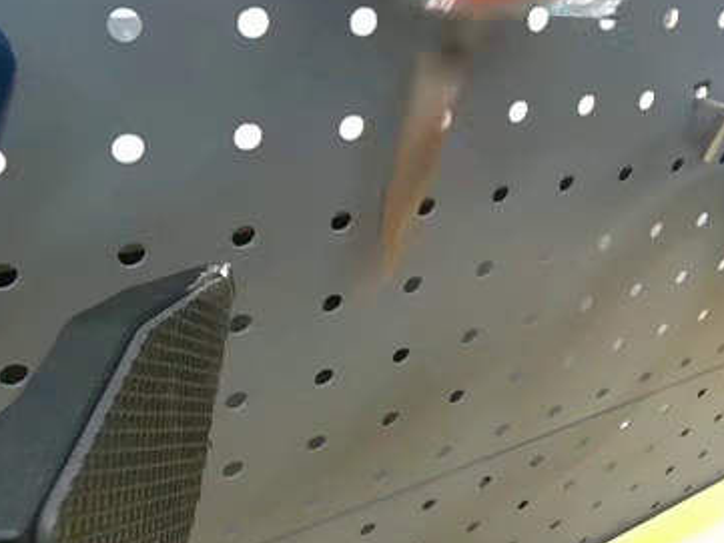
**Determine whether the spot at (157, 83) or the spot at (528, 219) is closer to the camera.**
spot at (157, 83)

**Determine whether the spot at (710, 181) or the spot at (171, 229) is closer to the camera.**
spot at (171, 229)

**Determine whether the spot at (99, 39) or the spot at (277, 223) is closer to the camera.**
spot at (99, 39)

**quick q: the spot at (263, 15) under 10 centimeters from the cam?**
no

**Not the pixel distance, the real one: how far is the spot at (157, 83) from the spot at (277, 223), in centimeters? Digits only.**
4.2

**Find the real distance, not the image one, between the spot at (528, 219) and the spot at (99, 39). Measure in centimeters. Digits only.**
12.0

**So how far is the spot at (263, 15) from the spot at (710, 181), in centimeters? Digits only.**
16.2

